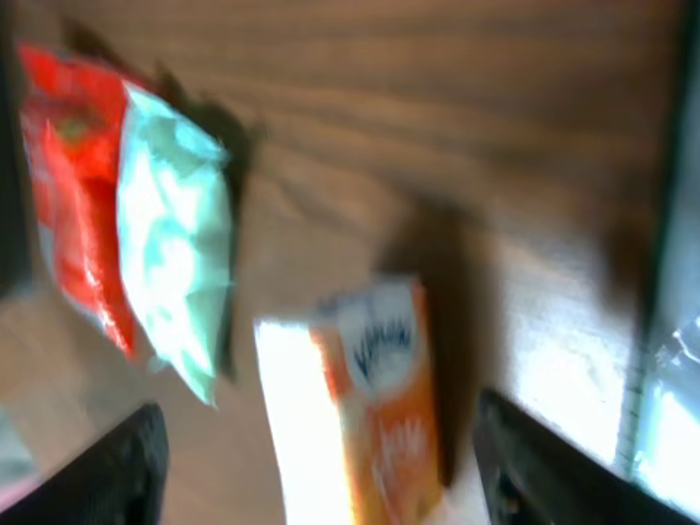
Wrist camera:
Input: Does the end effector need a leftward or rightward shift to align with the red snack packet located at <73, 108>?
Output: Left
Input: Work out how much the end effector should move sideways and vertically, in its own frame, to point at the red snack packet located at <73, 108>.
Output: Left 124 mm / up 41 mm
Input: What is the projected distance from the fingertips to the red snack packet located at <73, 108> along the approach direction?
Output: About 185 mm
